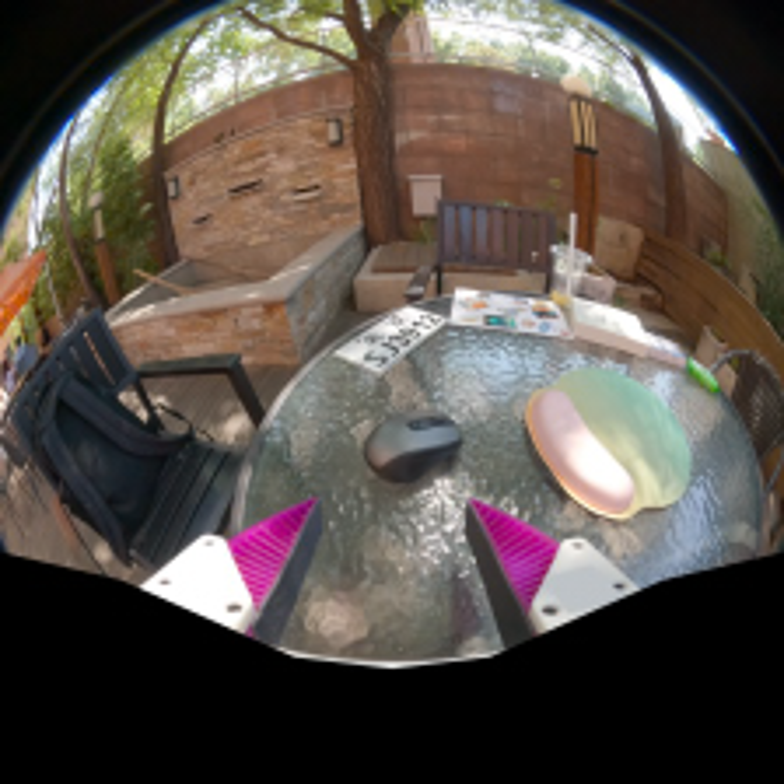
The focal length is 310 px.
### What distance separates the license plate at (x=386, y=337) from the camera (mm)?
448 millimeters.

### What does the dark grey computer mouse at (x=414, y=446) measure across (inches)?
3.2 inches.

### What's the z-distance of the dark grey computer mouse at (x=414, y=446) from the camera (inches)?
10.0 inches.

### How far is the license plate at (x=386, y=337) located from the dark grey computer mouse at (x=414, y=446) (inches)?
9.1 inches.

